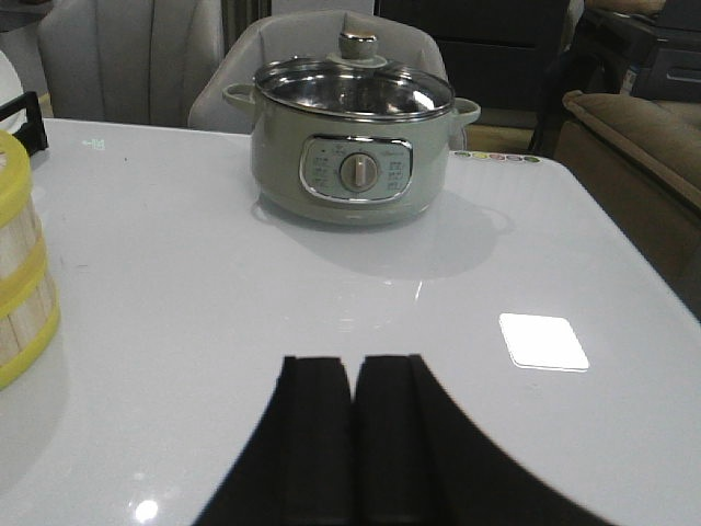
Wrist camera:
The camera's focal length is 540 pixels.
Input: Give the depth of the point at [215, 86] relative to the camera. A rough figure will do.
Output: approx. 92 cm
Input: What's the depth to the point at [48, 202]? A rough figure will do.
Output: approx. 63 cm
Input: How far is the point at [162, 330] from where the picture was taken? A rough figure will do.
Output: approx. 46 cm
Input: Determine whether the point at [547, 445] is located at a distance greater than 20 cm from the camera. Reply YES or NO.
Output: YES
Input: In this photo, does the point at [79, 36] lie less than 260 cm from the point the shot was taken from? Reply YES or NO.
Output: YES
